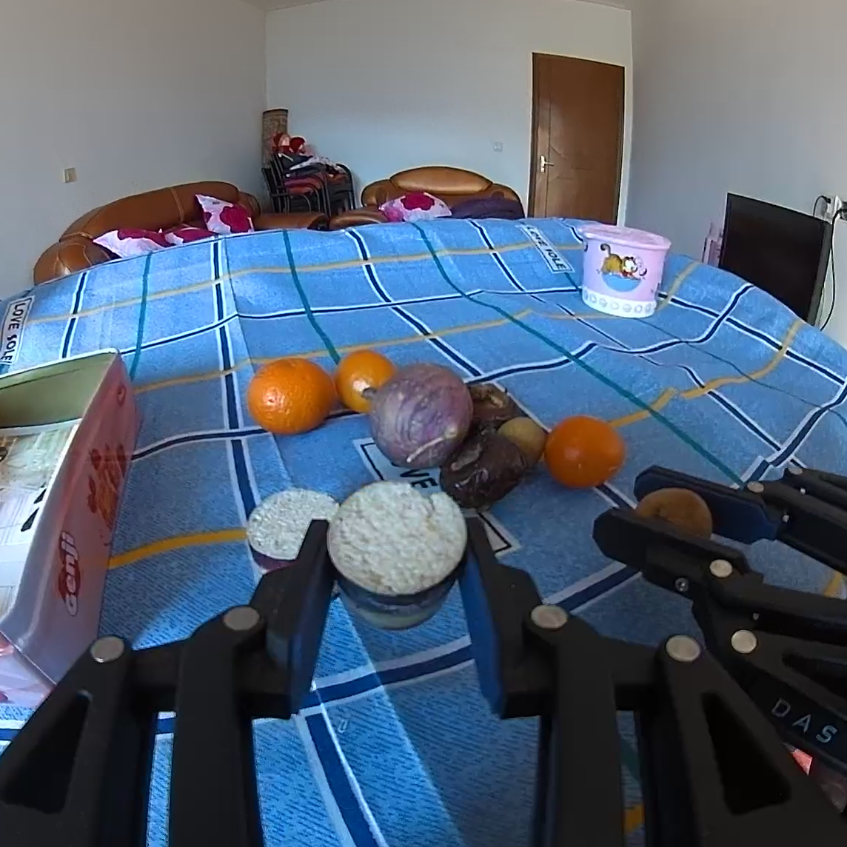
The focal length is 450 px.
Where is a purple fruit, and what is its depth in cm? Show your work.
Position in the image: (420, 415)
Edges: (416, 363), (426, 469)
Span in the image = √((426 − 416)² + (469 − 363)²) = 106 px
Real span ≈ 4.7 cm
Distance = focal length × real span / span in the image = 450 × 4.7 / 106 = 20.0 cm
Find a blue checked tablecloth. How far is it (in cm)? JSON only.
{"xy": [705, 371], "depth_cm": 29.6}
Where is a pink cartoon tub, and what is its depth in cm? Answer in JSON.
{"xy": [621, 271], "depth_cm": 39.5}
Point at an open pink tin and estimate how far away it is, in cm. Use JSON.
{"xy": [61, 474], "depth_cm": 13.8}
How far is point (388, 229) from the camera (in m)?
0.494
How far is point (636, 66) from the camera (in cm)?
278.8
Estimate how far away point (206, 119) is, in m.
2.926
